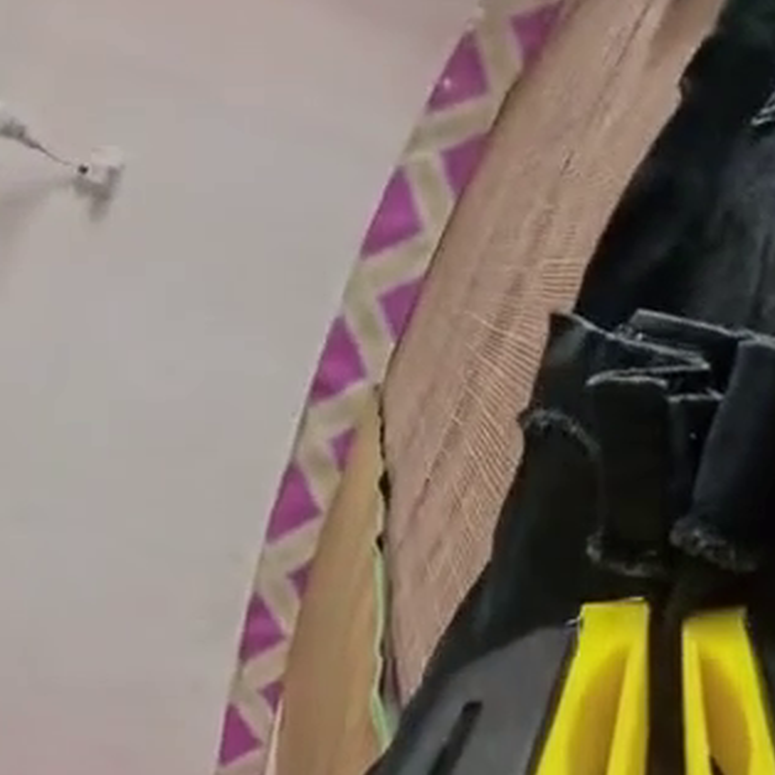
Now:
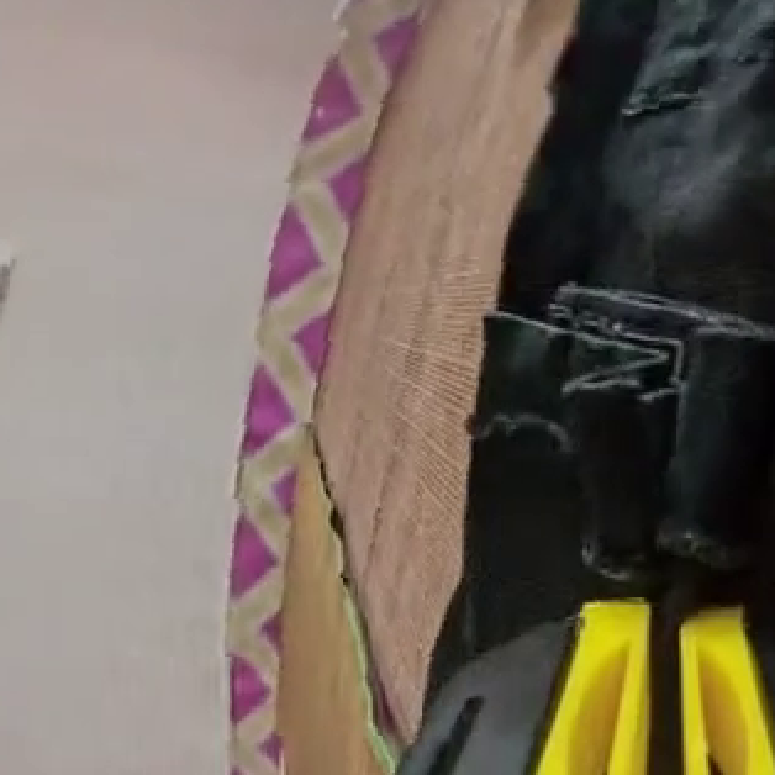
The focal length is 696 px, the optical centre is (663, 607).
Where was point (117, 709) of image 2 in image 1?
[131, 623]
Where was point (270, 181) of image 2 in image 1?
[386, 140]
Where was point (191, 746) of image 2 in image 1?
[195, 675]
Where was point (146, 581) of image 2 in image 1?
[186, 504]
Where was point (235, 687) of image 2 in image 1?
[251, 626]
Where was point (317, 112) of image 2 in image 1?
[444, 83]
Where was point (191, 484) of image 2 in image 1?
[250, 420]
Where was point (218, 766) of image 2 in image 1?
[217, 699]
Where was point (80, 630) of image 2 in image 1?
[111, 538]
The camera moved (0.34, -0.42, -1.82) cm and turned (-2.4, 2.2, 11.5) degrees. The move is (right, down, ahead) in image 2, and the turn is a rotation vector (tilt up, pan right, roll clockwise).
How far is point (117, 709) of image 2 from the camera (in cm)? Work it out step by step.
In image 1: (131, 623)
Lens distortion: too large to triangulate
Depth ≈ 195.4 cm
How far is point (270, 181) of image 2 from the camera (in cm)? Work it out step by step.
In image 1: (386, 140)
Lens distortion: too large to triangulate
Depth ≈ 165.2 cm
